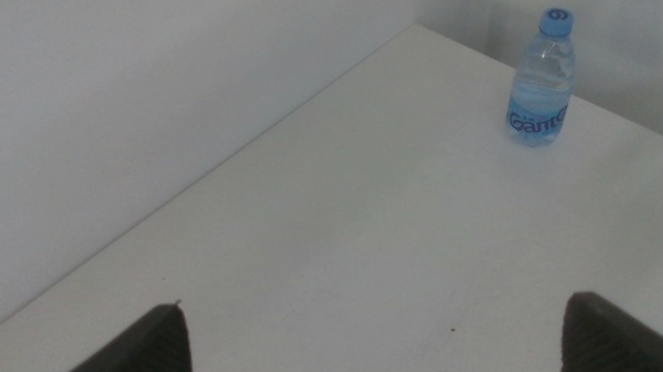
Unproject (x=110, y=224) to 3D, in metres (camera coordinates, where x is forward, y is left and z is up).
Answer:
(0.659, 0.233, -0.041)

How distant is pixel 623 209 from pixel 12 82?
1.953 feet

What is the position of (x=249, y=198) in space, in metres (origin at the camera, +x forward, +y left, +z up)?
(0.709, 0.095, -0.015)

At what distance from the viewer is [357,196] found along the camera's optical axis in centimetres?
69.5

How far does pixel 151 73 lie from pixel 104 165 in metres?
0.102

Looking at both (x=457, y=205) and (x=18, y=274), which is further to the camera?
(x=457, y=205)

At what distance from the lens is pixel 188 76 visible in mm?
639

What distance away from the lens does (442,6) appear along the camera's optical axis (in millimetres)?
947

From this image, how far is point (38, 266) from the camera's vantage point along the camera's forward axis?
61.8cm

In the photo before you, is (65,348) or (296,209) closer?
(65,348)

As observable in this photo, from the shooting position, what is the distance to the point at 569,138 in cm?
71.9

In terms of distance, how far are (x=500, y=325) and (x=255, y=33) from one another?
0.401 meters

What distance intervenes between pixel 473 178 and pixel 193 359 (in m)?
0.356

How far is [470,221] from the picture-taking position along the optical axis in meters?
0.655

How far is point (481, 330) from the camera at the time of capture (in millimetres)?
571

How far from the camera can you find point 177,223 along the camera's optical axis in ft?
2.285

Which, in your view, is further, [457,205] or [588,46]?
[588,46]

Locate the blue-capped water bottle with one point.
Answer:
[543, 80]
